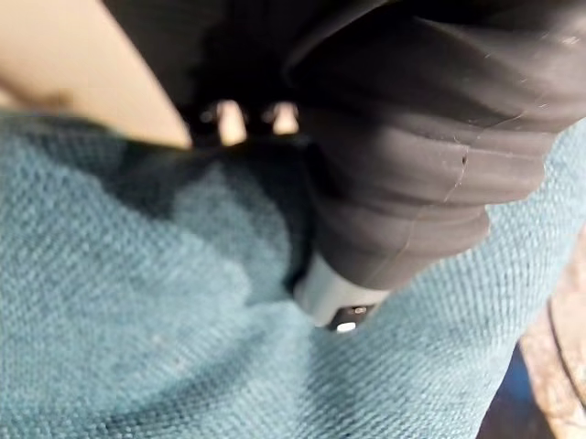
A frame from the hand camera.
Input: Depth reading at pixel (113, 307)? Round it.
Output: Approximately 0.10 m
Input: What's the range from the camera to pixel (361, 383)? Round it.
Output: Approximately 0.11 m
Input: Estimate the true distance between pixel (361, 383) and pixel (123, 117). Round it.
Output: Approximately 0.14 m
